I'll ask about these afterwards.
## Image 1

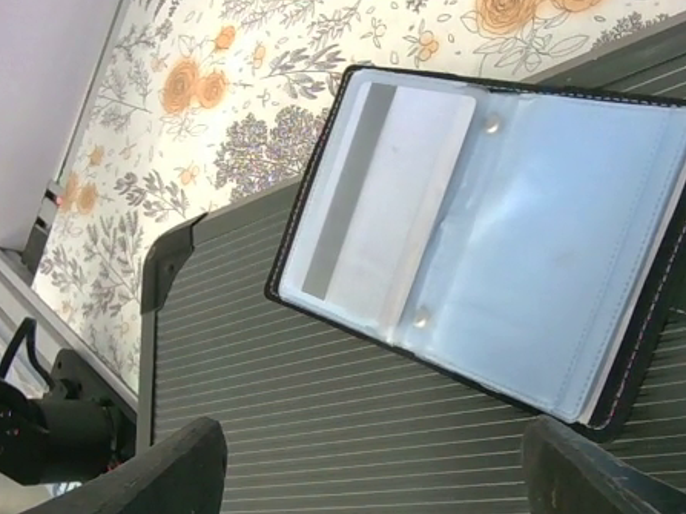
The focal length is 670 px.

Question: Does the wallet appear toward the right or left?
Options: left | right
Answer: right

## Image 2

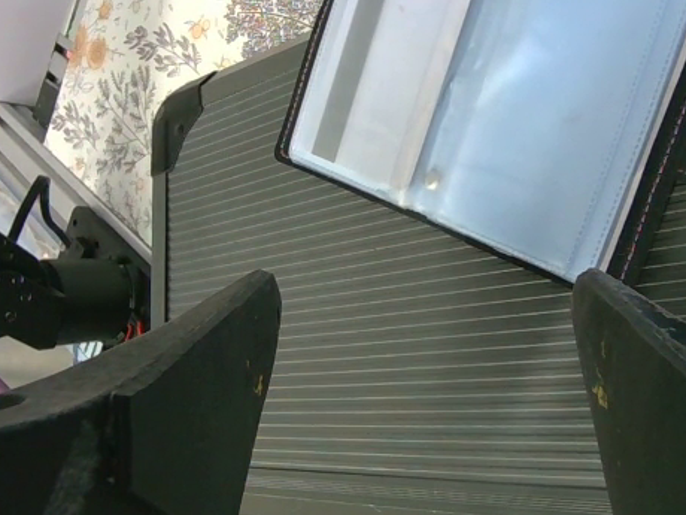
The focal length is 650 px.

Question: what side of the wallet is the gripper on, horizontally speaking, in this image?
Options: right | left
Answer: left

